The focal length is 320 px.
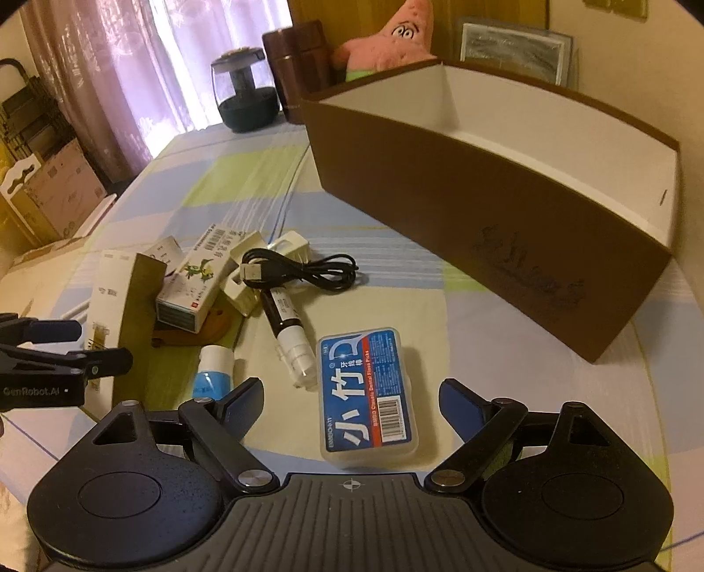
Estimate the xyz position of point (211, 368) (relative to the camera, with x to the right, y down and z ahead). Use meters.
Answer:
(-0.101, 0.045, 0.223)

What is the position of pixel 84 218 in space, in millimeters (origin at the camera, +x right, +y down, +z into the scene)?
(-1342, -440, 1222)

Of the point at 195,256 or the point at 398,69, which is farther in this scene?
the point at 398,69

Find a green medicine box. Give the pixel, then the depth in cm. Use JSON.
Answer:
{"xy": [193, 281], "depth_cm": 24.8}

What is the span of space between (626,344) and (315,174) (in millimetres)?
393

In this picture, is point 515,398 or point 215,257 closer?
point 515,398

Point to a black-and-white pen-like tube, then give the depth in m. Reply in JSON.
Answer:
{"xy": [286, 325], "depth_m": 0.237}

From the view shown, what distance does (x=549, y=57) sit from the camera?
0.351 meters

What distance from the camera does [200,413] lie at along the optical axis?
0.082 meters

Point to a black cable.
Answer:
[303, 268]

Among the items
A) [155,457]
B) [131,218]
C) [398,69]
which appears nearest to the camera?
[155,457]

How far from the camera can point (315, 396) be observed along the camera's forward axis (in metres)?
0.223

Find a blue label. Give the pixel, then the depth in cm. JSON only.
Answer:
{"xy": [367, 391], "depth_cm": 18.5}

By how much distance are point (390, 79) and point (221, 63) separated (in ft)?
1.104

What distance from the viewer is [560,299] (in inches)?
7.49

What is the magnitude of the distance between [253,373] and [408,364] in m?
0.116

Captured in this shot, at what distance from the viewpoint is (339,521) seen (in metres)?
0.047

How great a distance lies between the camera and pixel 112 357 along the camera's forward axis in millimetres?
173

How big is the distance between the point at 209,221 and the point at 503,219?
1.110 ft

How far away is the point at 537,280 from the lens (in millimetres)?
200

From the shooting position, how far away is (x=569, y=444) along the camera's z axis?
0.200 feet
